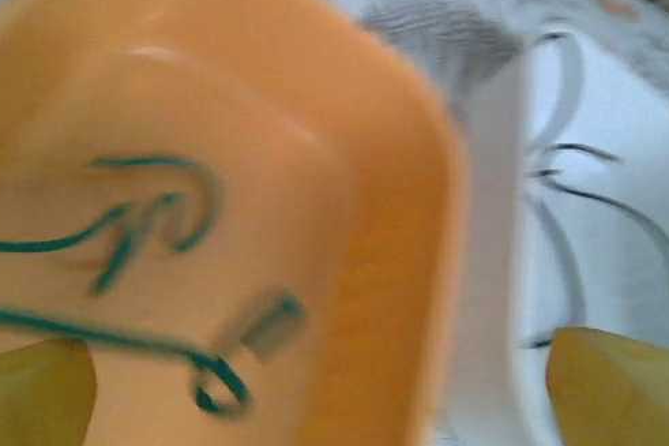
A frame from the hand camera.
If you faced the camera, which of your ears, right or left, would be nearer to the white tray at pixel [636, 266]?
left
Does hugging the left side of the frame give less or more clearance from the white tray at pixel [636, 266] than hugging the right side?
more
